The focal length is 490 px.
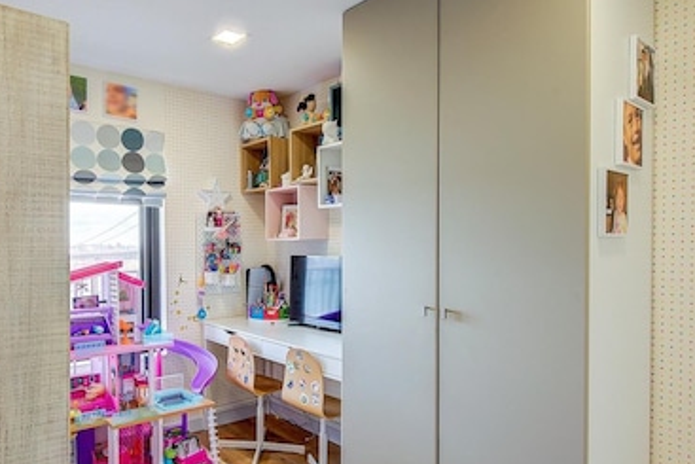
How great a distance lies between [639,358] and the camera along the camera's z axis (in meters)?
2.02

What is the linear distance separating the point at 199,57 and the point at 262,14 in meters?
0.64

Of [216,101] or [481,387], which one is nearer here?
[481,387]

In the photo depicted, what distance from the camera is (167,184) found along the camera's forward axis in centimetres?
324

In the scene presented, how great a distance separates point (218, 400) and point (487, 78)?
2.77m

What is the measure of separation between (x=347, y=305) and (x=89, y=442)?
1.65 m

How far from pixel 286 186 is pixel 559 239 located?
6.36ft

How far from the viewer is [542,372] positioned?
1751 mm

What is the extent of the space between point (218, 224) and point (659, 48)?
2.57 metres

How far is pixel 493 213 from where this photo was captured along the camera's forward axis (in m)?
1.89

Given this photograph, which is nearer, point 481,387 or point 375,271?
point 481,387

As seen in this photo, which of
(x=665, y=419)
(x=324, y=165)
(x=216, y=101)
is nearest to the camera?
(x=665, y=419)

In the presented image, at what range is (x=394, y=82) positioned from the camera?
7.21ft

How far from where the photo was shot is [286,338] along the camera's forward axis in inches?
116

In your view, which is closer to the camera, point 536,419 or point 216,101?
point 536,419

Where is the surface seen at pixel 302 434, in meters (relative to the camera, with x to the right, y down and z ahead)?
(-0.35, 1.43, 3.37)

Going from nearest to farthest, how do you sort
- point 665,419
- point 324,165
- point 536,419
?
point 536,419, point 665,419, point 324,165

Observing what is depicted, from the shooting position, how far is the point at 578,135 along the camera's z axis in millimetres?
1703

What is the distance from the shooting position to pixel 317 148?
3.22m

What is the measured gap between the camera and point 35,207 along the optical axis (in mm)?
799

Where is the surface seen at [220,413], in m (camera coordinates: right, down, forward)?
(-0.96, 1.36, 3.45)

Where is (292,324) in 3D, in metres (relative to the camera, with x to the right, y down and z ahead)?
(-0.42, 0.66, 3.41)

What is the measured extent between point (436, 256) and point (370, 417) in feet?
2.67
